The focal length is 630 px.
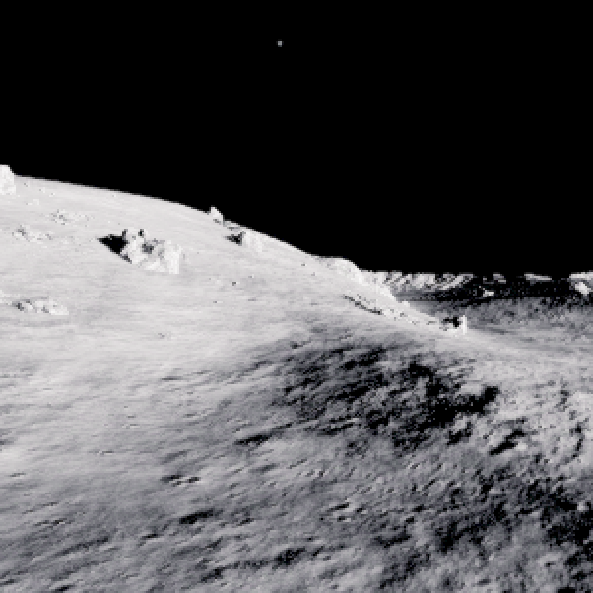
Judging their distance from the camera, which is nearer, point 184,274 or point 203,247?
point 184,274

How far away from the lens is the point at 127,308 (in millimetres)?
42064

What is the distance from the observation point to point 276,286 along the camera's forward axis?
60731 mm

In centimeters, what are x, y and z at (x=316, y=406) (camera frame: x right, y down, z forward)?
(71, 413, 2617)

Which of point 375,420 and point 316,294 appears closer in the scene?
point 375,420

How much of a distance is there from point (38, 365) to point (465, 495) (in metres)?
20.3

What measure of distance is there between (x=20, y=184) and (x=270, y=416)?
56669 millimetres

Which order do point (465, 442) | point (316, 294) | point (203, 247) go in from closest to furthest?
point (465, 442), point (316, 294), point (203, 247)

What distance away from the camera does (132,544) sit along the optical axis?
13.4m

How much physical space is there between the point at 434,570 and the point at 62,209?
195 feet

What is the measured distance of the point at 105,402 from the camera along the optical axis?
2560cm

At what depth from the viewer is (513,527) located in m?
14.8

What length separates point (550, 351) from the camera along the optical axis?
63.9 metres

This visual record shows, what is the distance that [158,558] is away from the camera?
12.9m

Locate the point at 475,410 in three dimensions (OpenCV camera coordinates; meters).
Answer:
(6.45, 3.91, 24.23)

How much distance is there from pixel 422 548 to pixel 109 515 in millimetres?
6762

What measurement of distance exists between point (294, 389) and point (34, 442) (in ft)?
40.7

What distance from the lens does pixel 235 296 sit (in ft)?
174

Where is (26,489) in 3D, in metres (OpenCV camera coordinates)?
(-6.66, 4.56, 16.25)

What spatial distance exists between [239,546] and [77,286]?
3410cm

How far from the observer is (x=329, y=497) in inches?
648

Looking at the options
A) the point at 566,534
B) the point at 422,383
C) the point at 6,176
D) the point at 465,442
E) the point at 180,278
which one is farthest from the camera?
the point at 6,176

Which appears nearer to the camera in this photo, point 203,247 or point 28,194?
point 28,194
